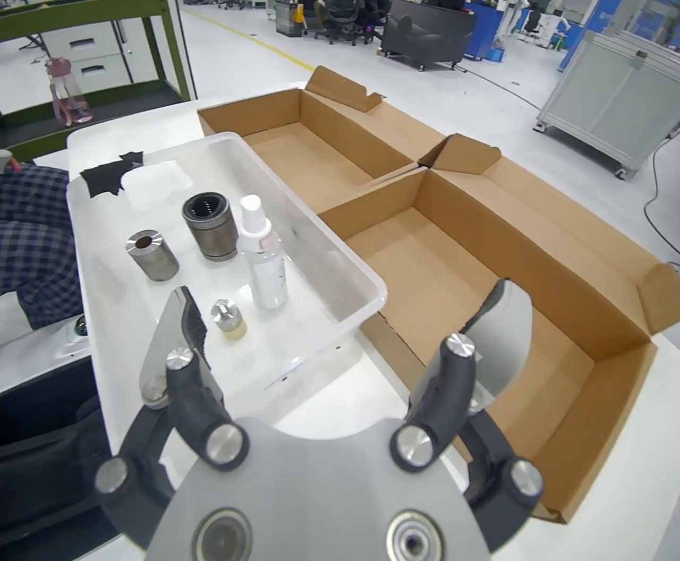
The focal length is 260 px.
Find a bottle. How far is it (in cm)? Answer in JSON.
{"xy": [264, 259], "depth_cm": 21.8}
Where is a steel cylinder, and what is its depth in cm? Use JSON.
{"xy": [152, 255], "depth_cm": 27.4}
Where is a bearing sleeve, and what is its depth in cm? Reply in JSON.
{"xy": [208, 227], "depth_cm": 27.8}
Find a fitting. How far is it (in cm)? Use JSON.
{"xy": [227, 315], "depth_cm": 24.0}
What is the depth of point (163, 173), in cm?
30.8
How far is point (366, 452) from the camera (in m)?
0.06
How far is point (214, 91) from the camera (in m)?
2.12
